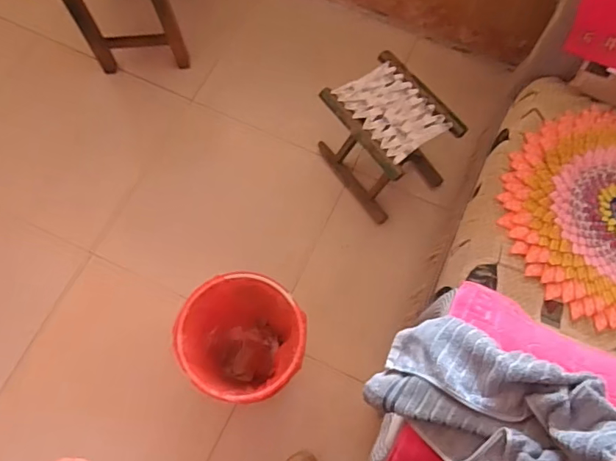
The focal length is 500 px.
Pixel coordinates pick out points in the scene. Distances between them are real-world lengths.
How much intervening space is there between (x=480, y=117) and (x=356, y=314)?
57.2cm

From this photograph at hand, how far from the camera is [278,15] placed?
1.423 metres

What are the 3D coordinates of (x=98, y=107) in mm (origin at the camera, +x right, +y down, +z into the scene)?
(-574, -339, 1412)

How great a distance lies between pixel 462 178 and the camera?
1.204 metres

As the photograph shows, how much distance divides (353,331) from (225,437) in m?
0.358

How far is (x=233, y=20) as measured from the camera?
1.408m

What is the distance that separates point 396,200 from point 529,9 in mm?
554

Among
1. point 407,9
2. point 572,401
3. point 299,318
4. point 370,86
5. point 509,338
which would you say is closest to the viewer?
point 572,401

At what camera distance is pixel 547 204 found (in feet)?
2.835

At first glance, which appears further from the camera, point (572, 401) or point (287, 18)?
point (287, 18)

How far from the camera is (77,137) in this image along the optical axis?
1409 mm

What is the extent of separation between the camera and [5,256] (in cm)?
138.2

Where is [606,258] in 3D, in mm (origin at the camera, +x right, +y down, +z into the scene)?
(511, 47, 836)

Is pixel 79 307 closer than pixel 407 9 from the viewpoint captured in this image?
Yes

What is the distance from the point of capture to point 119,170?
4.631 ft

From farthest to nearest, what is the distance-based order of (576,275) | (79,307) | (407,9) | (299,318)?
(407,9) → (79,307) → (299,318) → (576,275)

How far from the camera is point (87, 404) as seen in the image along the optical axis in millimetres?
1146

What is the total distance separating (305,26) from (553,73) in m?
0.729

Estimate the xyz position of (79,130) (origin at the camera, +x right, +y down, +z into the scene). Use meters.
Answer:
(-0.625, -0.275, 1.410)

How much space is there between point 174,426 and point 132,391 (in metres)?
0.126

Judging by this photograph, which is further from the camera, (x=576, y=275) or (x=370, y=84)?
(x=370, y=84)

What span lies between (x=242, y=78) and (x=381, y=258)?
2.070 feet

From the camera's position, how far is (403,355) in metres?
0.654
